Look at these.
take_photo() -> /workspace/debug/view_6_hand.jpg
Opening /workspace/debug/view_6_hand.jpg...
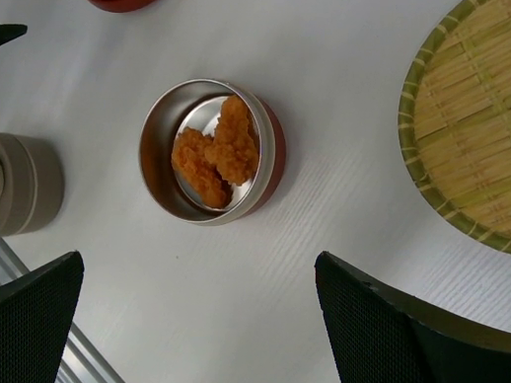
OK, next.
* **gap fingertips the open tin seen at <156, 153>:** 20 centimeters
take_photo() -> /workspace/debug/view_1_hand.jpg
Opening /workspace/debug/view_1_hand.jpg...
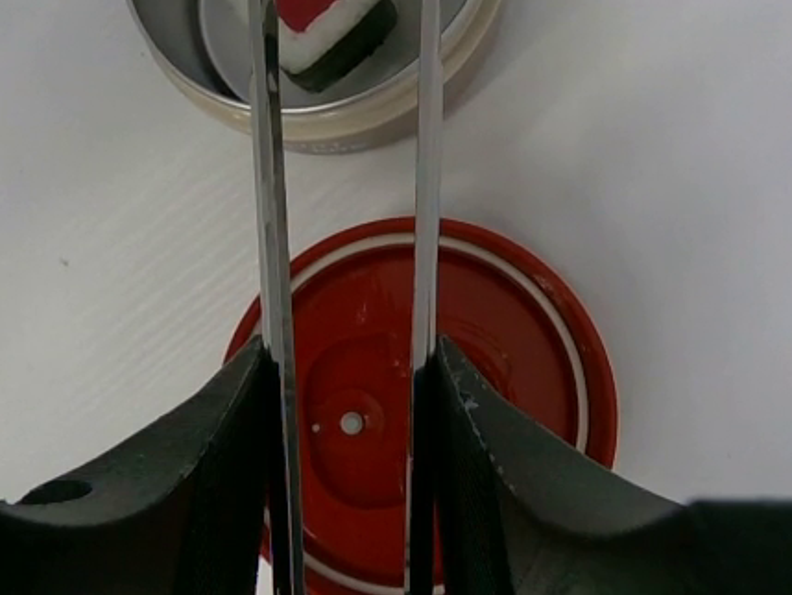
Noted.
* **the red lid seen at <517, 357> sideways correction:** 5 centimeters right
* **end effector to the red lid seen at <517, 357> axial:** 4 centimeters
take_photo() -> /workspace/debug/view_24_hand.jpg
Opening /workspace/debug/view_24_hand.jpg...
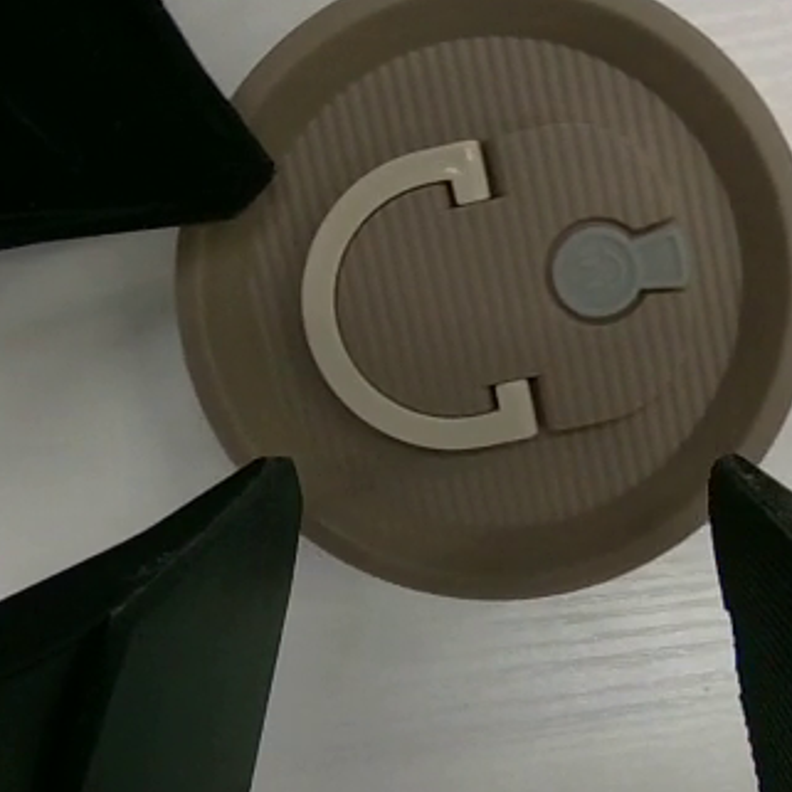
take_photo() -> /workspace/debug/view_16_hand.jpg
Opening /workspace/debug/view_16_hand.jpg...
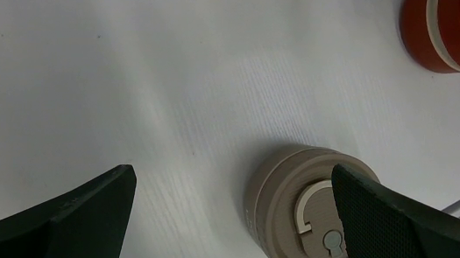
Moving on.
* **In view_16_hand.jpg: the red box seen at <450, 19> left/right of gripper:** right
